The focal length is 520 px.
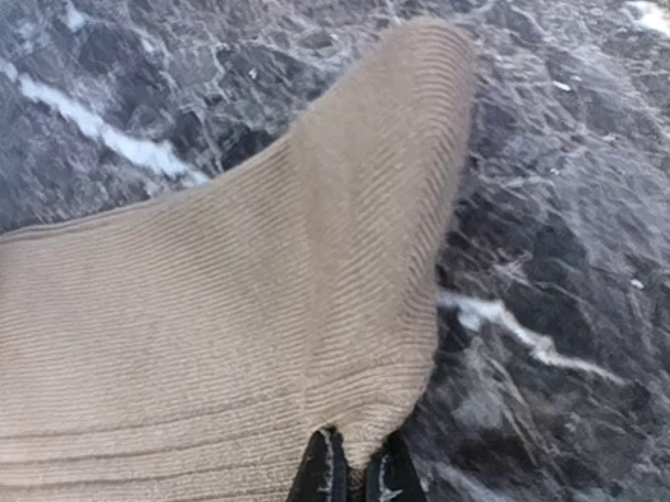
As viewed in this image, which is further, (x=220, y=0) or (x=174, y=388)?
(x=220, y=0)

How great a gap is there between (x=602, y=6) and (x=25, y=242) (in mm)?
165

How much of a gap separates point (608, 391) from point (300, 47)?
0.354 ft

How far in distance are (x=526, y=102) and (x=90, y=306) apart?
11.1 cm

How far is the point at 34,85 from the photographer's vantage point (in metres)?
0.130

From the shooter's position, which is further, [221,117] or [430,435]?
[221,117]

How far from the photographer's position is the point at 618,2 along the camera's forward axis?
0.390ft

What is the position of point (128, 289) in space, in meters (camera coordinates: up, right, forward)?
(-0.009, -0.045, 0.109)

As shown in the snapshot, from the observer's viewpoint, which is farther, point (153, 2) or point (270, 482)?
point (153, 2)

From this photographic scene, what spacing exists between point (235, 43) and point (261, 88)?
0.055ft

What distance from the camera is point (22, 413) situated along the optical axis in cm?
10.3

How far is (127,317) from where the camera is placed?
0.352 ft

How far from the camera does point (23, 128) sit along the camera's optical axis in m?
0.127

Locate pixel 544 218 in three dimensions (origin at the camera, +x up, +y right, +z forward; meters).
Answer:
(0.007, 0.046, 0.108)

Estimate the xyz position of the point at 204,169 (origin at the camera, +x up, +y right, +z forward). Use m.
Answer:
(0.019, -0.030, 0.118)

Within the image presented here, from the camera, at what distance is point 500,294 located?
4.13 inches

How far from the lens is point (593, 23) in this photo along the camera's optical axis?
11.8 centimetres

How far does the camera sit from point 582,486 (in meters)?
0.094

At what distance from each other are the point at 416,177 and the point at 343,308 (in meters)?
0.029

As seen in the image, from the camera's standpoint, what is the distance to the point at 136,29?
0.131 metres

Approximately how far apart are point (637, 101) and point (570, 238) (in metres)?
0.043
